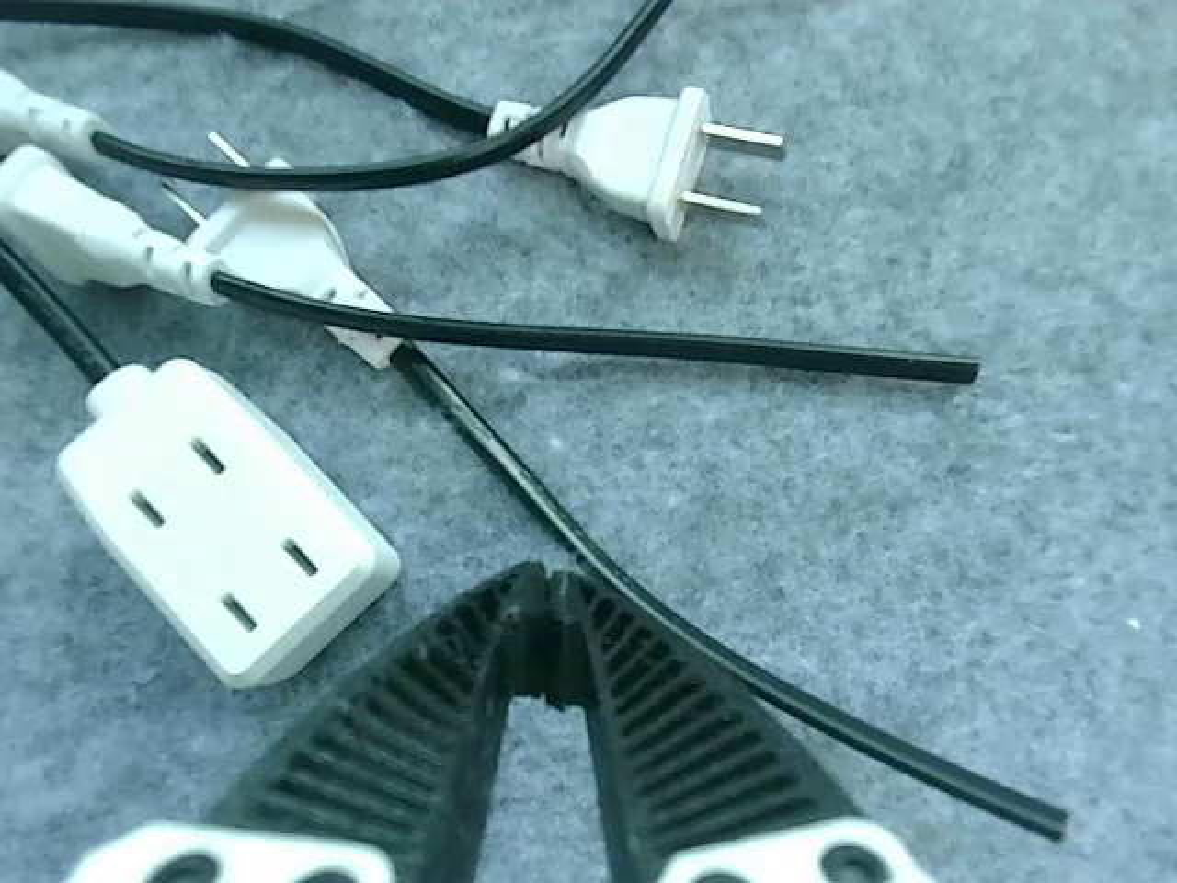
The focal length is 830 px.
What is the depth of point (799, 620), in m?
0.13
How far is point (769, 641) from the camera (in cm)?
13.4
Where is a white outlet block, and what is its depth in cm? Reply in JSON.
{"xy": [221, 527], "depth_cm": 12.5}
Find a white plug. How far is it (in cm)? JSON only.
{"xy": [635, 157], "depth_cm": 13.5}
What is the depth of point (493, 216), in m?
0.15
